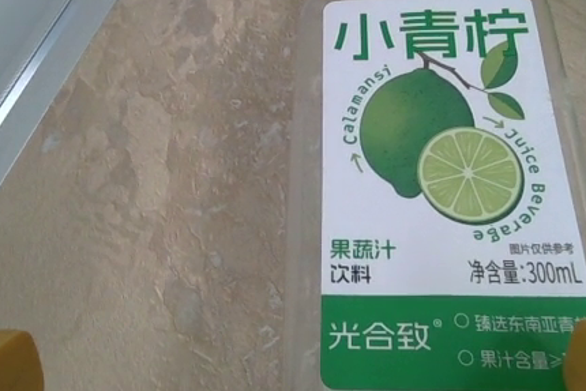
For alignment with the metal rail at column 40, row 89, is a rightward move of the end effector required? No
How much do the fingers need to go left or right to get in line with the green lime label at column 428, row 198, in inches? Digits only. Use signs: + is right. +1.1
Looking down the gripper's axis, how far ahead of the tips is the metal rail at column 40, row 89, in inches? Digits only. 5.5
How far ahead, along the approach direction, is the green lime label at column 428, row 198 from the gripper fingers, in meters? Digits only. 0.029
